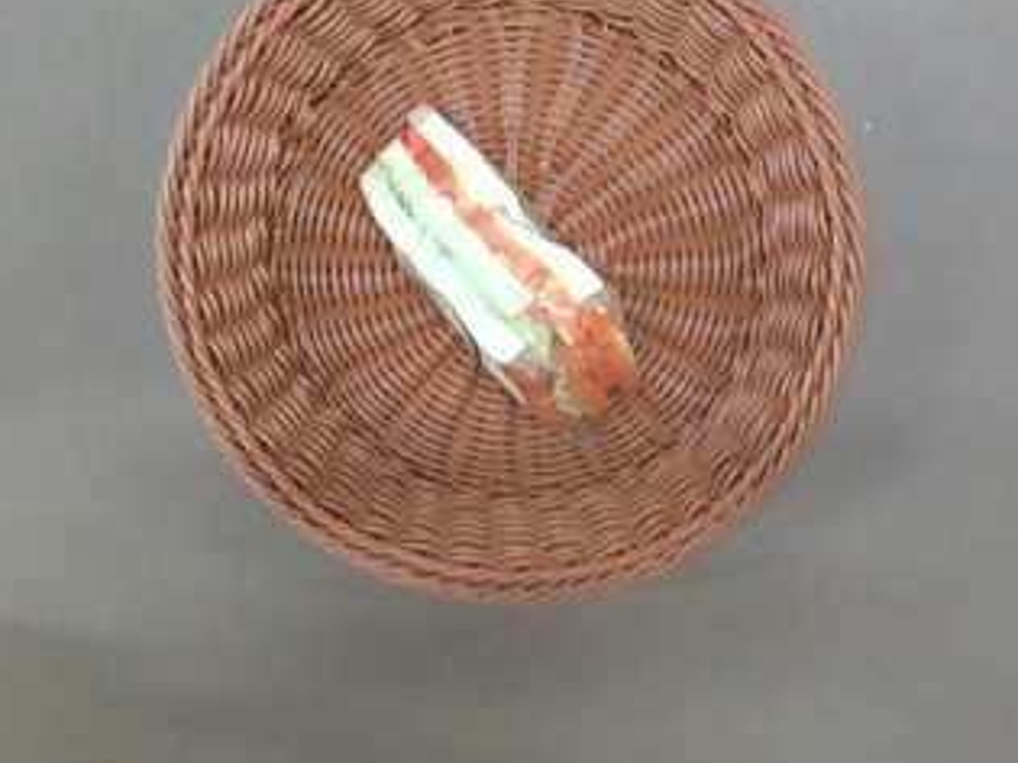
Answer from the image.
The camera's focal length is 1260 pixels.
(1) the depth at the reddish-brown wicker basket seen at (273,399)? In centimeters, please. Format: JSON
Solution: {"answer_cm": 55.4}
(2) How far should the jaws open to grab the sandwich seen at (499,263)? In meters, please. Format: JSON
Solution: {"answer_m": 0.046}
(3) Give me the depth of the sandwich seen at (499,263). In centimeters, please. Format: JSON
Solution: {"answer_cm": 46.7}
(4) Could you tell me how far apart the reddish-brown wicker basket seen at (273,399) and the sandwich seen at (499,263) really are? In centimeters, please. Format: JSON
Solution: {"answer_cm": 14.8}
